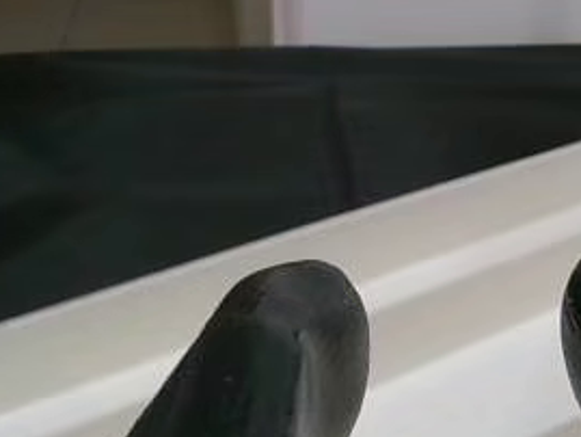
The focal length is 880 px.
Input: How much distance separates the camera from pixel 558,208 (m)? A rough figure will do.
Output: approximately 0.33 metres
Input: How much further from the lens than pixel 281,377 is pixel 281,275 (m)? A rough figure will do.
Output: approximately 0.02 metres
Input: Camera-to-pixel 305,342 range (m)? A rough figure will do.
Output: approximately 0.08 metres
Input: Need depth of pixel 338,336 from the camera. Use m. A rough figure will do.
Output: approximately 0.09 metres
